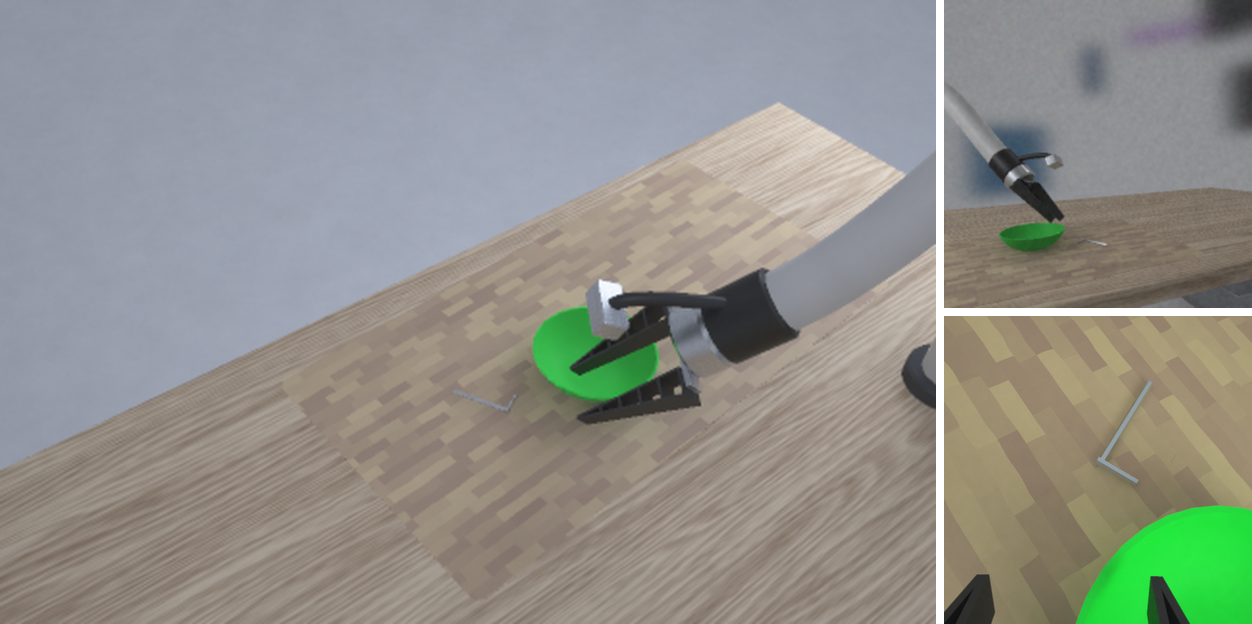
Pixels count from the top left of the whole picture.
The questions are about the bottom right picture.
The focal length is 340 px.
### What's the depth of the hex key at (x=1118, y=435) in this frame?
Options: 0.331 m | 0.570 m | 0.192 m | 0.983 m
0.192 m

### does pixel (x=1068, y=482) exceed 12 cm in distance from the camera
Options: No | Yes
Yes

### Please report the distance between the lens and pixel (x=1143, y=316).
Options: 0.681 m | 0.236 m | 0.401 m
0.236 m

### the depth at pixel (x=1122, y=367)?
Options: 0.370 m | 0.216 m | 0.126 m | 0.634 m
0.216 m

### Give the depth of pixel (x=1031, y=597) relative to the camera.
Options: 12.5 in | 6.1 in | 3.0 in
6.1 in

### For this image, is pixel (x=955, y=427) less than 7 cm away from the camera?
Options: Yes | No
No

